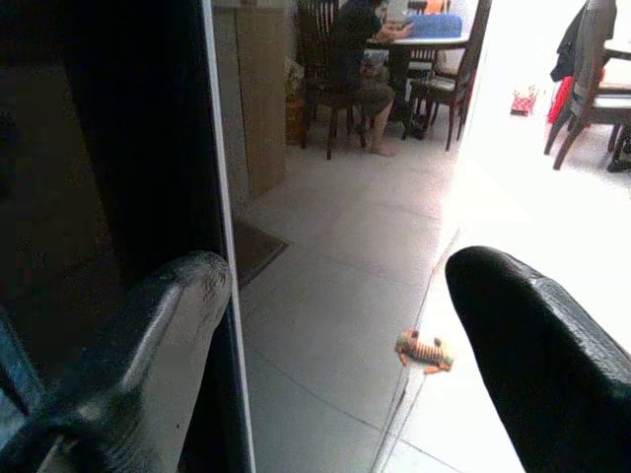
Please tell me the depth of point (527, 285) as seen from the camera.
I'd estimate 0.076 m.
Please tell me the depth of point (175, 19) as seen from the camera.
I'd estimate 0.102 m.
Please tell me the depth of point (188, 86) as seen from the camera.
I'd estimate 0.108 m.
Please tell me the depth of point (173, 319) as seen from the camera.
I'd estimate 0.069 m.
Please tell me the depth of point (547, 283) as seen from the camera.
I'd estimate 0.076 m.
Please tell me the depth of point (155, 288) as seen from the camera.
I'd estimate 0.074 m.
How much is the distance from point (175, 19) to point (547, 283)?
approx 0.106 m
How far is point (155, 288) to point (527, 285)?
approx 0.071 m
